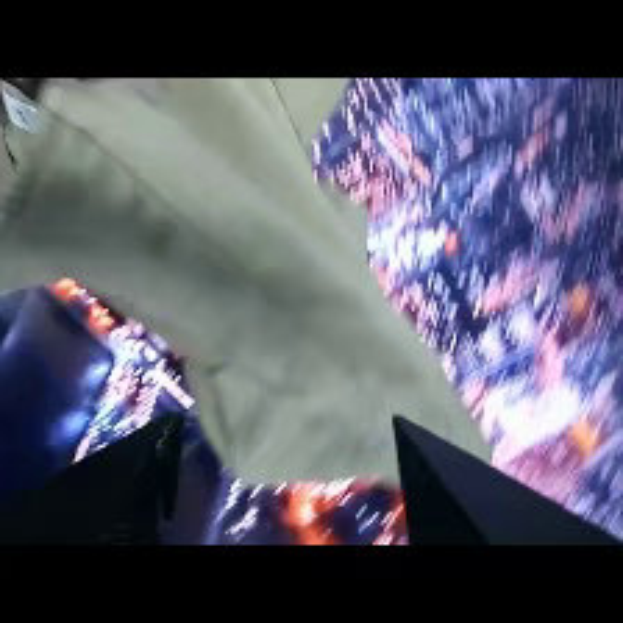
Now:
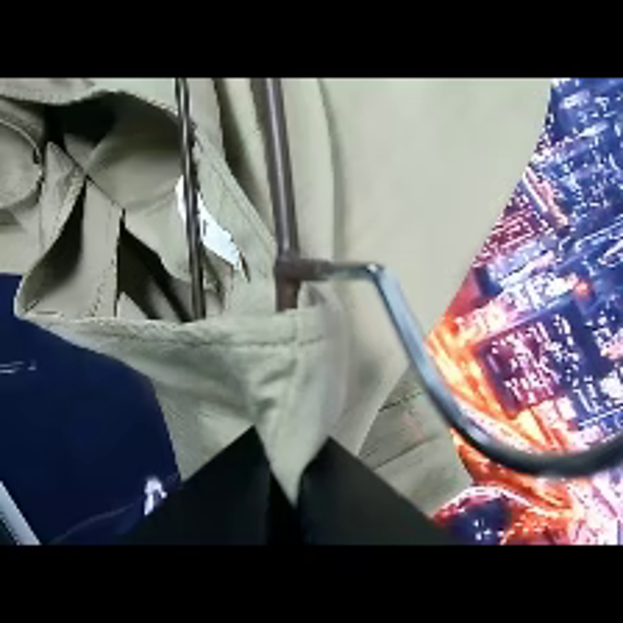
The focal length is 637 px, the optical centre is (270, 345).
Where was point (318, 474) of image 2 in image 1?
on the gripper
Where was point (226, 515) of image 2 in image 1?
on the gripper
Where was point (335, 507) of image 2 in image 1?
on the gripper
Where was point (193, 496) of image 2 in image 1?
on the gripper
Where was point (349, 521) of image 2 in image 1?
on the gripper
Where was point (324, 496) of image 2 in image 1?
on the gripper
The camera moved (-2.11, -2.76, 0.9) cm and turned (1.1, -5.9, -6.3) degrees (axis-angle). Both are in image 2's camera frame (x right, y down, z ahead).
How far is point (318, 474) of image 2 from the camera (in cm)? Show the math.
In image 1: it moves with the camera, so can't triangulate
Estimated depth ≈ 12.7 cm
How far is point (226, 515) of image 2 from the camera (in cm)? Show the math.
In image 1: it moves with the camera, so can't triangulate
Estimated depth ≈ 10.6 cm
